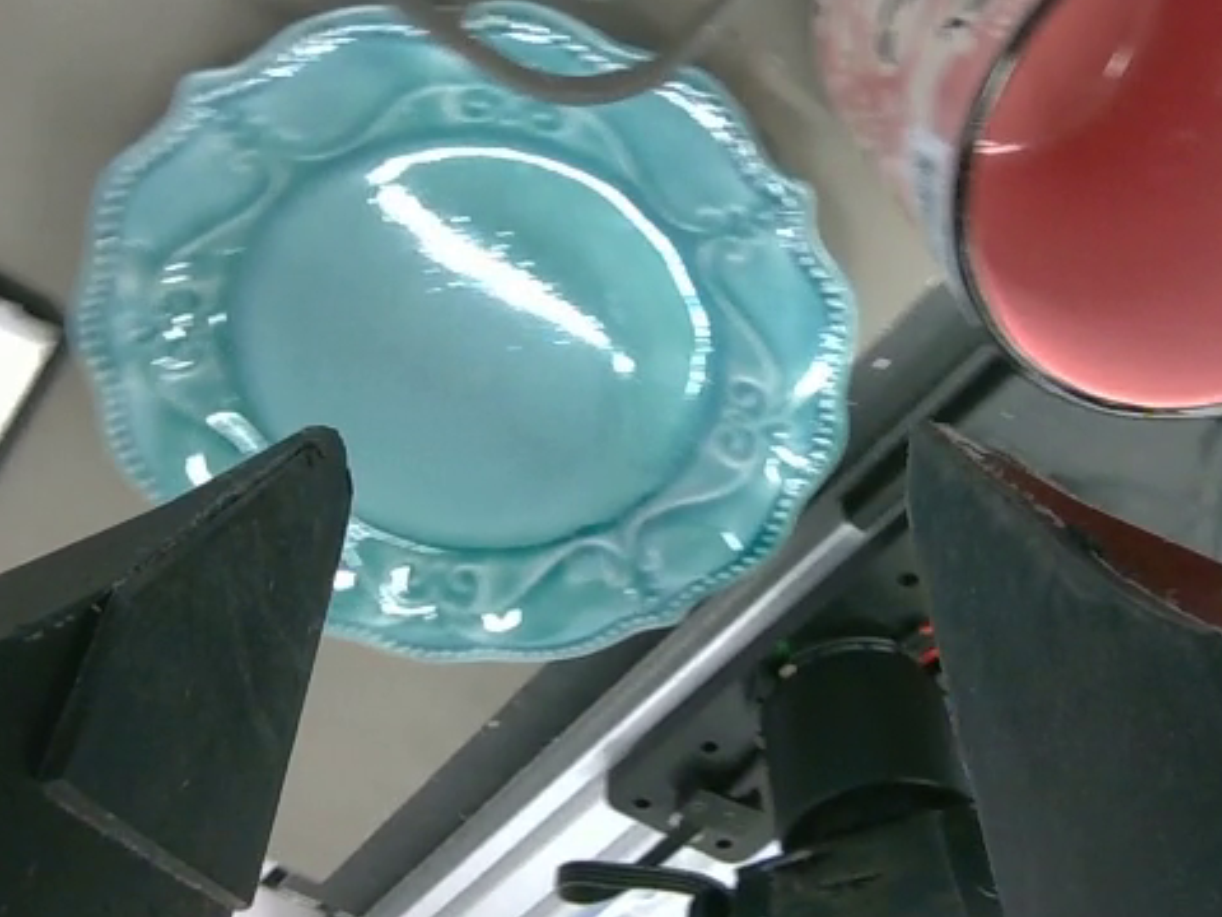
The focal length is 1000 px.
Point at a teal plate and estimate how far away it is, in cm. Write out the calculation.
Location: (566, 322)
Opposite edges: (84, 268), (842, 421)
Span in the image = sqrt((842 - 84)**2 + (421 - 268)**2) = 773 px
Real span ~ 20.3 cm
Distance = focal length * real span / span in the image = 1000 * 20.3 / 773 = 26.3 cm
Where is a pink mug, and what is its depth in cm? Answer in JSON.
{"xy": [1121, 42], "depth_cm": 22.3}
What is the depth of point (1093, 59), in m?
0.224
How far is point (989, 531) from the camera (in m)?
0.112
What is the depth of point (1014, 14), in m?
0.135
